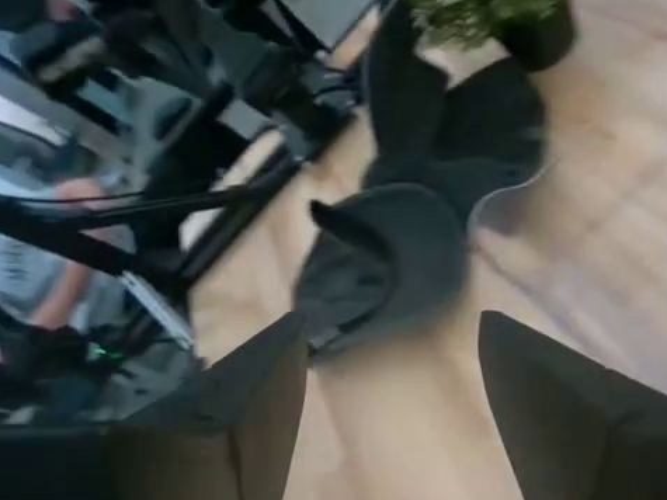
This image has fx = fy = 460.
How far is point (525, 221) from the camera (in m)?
0.409
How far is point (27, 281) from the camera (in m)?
1.386
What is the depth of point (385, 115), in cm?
43.0
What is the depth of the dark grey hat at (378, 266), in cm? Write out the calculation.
Actual size ~ 15.3 cm
Edges: (356, 195), (398, 331)
Size in the image = sqrt((398 - 356)**2 + (331 - 195)**2) = 142 px
Depth = focal length * actual size / size in the image = 460 * 15.3 / 142 = 49.6 cm
